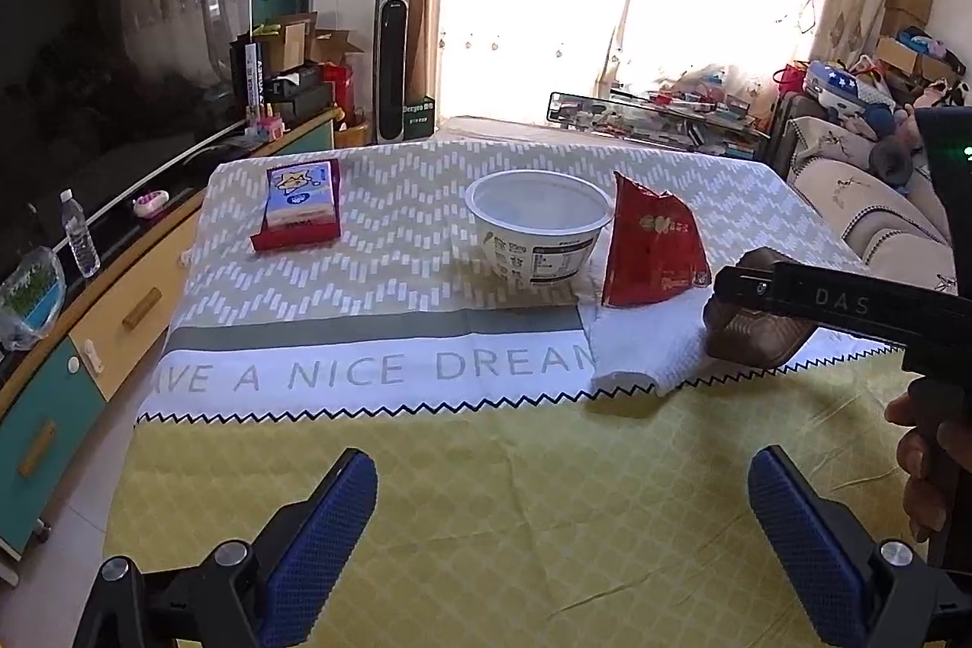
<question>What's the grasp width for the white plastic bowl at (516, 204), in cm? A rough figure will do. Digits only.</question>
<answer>7</answer>
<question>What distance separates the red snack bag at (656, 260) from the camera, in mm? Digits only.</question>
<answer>289</answer>
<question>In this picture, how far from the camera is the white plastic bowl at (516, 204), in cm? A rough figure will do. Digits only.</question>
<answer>32</answer>
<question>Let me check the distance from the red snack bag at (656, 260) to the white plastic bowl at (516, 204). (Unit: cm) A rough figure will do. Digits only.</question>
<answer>11</answer>
